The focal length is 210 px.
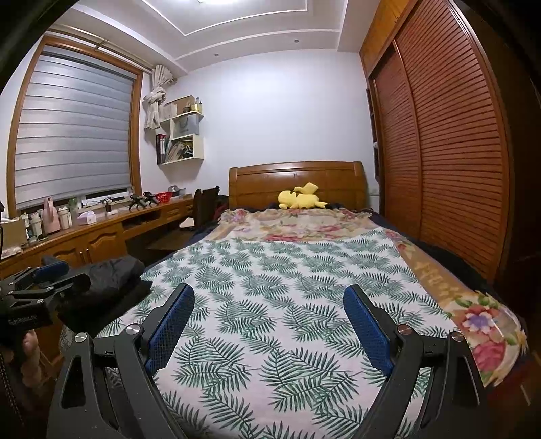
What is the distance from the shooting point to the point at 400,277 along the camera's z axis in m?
0.614

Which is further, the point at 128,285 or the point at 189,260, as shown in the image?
the point at 189,260

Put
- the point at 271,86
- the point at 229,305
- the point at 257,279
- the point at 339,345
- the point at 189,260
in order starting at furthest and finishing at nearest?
the point at 271,86
the point at 189,260
the point at 257,279
the point at 229,305
the point at 339,345

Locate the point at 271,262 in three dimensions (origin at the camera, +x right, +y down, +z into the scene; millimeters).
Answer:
(7, 131, 895)

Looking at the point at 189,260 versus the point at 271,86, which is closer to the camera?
the point at 189,260

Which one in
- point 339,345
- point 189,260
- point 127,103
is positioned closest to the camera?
point 339,345

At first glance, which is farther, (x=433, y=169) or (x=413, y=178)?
(x=413, y=178)

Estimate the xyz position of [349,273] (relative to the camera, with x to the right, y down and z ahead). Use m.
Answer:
(0.294, 0.156, 0.730)

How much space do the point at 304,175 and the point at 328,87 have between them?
3.493ft

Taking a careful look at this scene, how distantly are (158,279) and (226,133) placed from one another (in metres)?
1.895

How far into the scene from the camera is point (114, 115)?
136.9cm

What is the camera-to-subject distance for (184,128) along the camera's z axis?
2016 millimetres

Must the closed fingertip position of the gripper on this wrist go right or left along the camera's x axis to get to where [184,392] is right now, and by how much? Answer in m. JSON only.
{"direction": "left", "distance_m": 0.152}

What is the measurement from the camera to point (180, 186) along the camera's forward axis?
7.728ft

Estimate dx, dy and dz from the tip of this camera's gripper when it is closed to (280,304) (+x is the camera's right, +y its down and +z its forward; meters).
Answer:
(0.029, 0.170, 0.441)

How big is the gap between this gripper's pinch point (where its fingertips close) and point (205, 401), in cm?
30.4

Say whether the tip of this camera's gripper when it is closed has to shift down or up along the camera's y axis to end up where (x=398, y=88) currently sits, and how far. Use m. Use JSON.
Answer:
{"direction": "up", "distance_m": 0.980}

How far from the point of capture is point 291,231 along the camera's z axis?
55.77 inches

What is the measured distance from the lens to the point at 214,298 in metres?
0.615

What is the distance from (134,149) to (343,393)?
234.5 centimetres

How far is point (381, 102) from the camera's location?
1312mm

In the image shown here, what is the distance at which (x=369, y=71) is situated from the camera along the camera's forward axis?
130.1cm

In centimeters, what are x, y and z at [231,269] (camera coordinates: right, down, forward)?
(-15.0, 15.5, 83.1)

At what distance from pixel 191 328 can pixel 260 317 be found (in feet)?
0.590

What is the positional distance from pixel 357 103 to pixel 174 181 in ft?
7.498

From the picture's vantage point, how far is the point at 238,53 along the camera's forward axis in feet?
5.906

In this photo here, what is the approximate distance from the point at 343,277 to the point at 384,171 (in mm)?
1267
